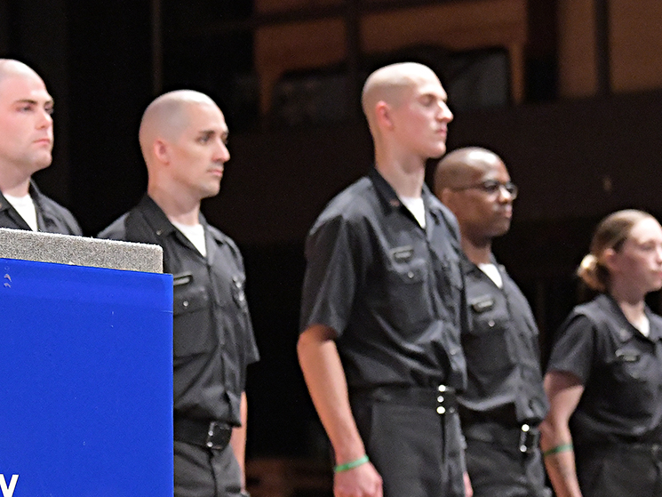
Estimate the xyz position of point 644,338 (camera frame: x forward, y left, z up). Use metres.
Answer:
(9.41, -0.77, -0.22)

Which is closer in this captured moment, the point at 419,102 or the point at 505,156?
the point at 419,102

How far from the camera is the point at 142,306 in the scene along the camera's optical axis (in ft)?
10.1

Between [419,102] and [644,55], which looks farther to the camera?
[644,55]

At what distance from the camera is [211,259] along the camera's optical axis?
24.5 ft

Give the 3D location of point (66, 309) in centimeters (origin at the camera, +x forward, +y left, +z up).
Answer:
(295, 20, -5)

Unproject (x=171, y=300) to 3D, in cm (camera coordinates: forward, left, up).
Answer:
(314, 13, -4)

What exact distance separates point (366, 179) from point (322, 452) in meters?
11.7

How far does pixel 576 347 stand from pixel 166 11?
9.75m

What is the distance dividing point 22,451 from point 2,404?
0.14ft

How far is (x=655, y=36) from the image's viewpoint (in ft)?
55.6

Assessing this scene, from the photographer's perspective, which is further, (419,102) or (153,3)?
(153,3)

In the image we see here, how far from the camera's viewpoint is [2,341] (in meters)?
2.86

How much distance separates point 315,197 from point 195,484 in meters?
10.5

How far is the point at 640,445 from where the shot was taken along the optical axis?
9351 millimetres

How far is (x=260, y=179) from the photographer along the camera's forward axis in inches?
699

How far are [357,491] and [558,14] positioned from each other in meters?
10.8

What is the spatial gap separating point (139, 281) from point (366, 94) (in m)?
4.75

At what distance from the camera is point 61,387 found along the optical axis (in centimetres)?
292

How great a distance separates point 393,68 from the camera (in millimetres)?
7770

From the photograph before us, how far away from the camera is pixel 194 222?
7540 millimetres

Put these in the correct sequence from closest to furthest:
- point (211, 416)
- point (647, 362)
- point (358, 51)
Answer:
point (211, 416) < point (647, 362) < point (358, 51)

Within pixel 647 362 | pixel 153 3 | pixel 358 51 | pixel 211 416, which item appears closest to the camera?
pixel 211 416
